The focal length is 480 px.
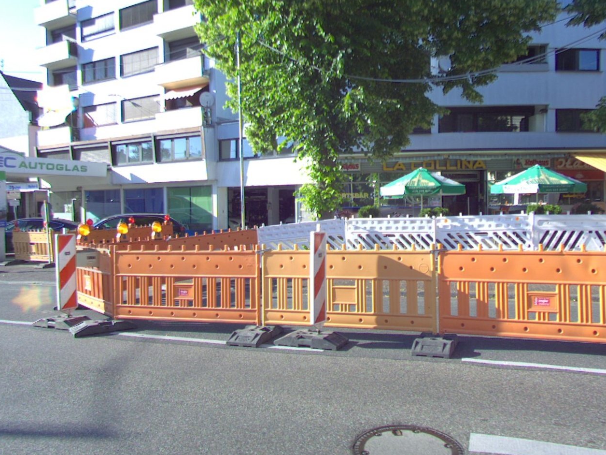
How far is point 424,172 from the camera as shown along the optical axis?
17.7 metres

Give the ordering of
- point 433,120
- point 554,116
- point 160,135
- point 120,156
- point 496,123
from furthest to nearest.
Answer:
point 120,156
point 160,135
point 496,123
point 554,116
point 433,120

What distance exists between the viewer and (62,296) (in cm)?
1012

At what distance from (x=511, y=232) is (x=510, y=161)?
1202cm

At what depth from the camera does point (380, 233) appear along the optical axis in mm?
11202

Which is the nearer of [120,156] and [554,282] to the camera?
[554,282]

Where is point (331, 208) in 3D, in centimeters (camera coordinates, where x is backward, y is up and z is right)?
(-1220, 47, 74)

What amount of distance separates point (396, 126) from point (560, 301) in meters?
7.70

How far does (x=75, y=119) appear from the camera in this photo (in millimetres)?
31248

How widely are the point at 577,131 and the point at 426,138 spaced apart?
6.77 m

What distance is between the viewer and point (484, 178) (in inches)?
834

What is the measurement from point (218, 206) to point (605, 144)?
18.8 meters

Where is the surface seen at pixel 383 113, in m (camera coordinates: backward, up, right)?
(-12.78, 2.97, 2.18)

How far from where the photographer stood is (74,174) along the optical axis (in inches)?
1049

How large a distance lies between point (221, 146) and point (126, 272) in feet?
65.4

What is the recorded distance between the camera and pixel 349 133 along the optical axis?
40.5ft

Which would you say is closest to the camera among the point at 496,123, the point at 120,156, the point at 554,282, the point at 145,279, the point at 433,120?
the point at 554,282

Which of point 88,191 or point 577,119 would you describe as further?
point 88,191

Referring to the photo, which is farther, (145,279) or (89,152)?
(89,152)

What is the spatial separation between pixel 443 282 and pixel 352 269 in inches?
41.8

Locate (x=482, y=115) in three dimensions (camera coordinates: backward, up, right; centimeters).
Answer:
(-2255, 519, 860)

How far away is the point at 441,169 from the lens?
21.2 metres

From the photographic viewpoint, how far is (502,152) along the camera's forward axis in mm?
19947
